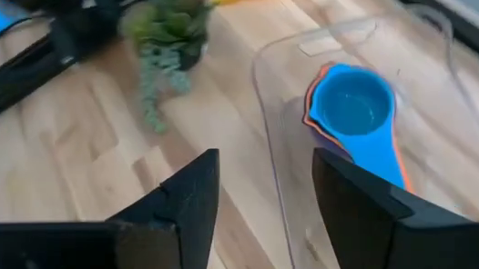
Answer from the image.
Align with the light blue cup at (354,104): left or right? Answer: right
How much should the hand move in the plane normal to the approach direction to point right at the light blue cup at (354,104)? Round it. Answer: right: 11 centimeters; down: 5 centimeters
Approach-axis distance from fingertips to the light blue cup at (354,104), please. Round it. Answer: 20 centimeters
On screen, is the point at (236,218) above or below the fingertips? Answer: below
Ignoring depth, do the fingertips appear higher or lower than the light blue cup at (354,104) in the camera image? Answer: lower
